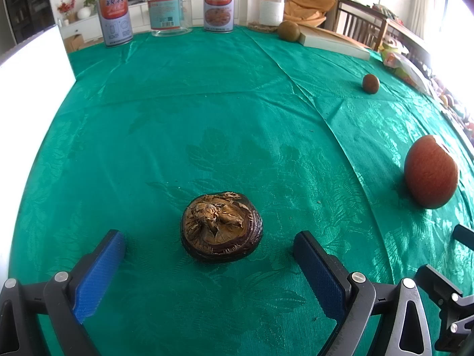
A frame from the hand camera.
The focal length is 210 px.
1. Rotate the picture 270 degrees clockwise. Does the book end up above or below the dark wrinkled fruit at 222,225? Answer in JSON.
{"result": "above"}
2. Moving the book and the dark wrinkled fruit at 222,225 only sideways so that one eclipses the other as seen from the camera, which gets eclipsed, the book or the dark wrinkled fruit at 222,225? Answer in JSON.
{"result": "the book"}
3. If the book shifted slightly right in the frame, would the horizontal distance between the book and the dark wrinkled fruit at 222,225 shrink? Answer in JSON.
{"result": "no"}
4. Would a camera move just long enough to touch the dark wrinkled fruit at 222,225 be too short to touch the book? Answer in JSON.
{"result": "yes"}
